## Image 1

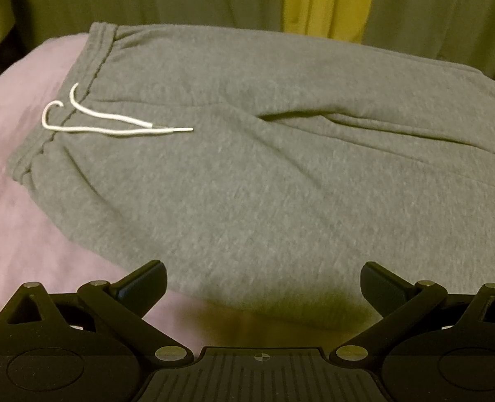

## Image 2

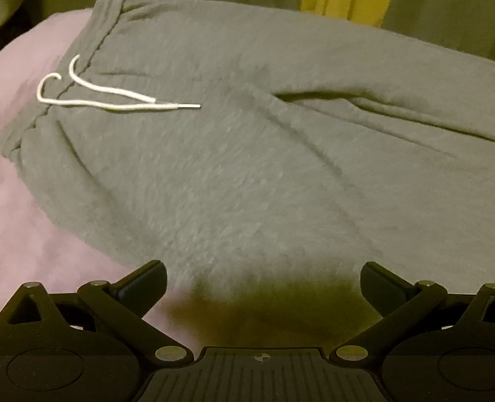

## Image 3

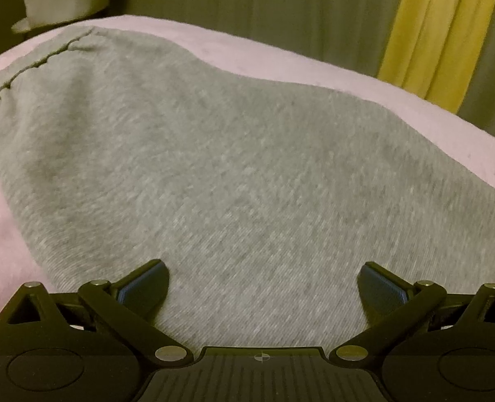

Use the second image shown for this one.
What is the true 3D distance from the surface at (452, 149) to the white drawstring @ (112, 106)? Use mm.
approx. 361 mm

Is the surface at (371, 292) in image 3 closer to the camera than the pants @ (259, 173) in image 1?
yes

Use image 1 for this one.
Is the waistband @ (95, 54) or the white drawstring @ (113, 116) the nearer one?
the white drawstring

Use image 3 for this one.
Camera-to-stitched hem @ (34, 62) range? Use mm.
approx. 207 mm

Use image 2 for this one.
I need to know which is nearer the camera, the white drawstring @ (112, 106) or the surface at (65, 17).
the white drawstring @ (112, 106)

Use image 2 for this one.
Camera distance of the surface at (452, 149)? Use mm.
approx. 269 mm

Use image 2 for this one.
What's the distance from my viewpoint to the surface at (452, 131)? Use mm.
approx. 282 mm

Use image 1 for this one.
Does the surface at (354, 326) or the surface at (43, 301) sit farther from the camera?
the surface at (354, 326)

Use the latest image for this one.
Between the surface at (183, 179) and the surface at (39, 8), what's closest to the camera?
the surface at (183, 179)

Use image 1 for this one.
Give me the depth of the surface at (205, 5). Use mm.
approx. 948 mm

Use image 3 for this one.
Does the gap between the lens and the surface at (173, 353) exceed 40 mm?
yes

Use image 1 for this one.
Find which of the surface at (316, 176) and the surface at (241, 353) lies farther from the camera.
the surface at (316, 176)

